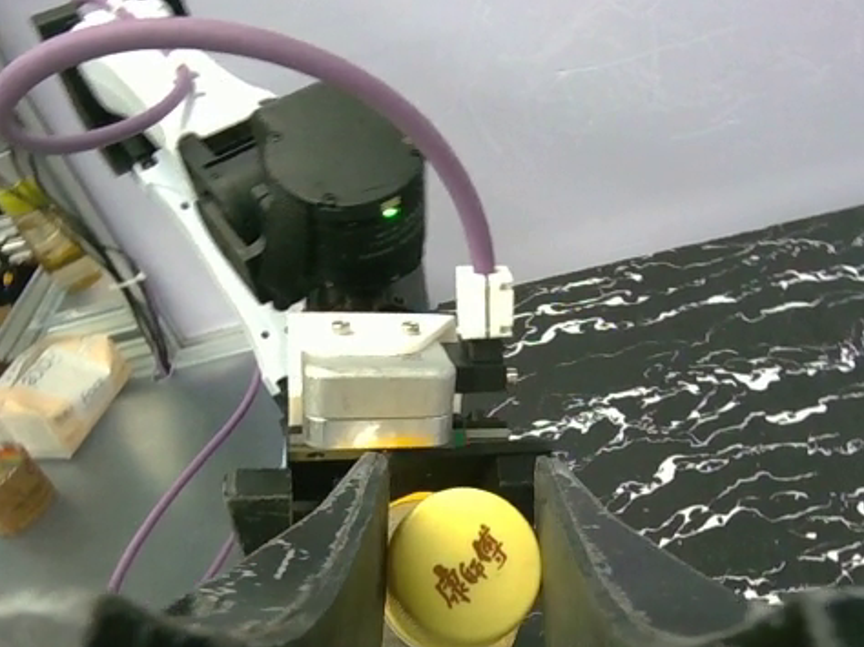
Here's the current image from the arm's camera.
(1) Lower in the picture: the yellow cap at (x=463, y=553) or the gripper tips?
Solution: the yellow cap at (x=463, y=553)
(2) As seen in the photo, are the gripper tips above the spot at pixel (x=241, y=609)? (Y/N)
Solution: Y
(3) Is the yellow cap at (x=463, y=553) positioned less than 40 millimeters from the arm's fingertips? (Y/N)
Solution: Y
